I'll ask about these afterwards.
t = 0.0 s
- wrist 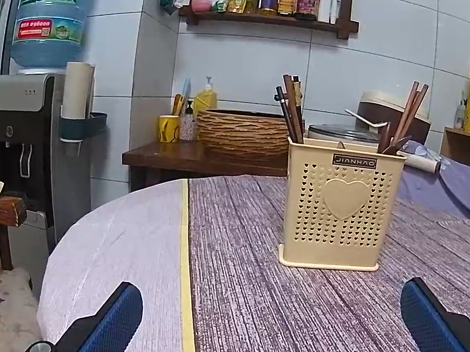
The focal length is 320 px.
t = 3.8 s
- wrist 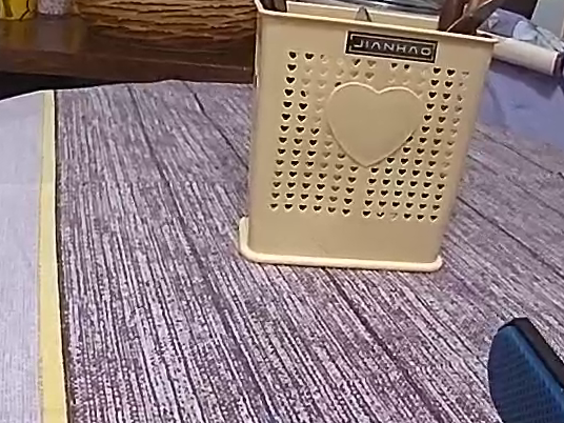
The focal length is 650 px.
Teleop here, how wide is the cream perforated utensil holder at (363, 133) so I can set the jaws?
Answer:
13.2 cm.
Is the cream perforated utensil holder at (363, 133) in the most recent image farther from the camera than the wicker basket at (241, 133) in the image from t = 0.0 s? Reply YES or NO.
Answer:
NO.
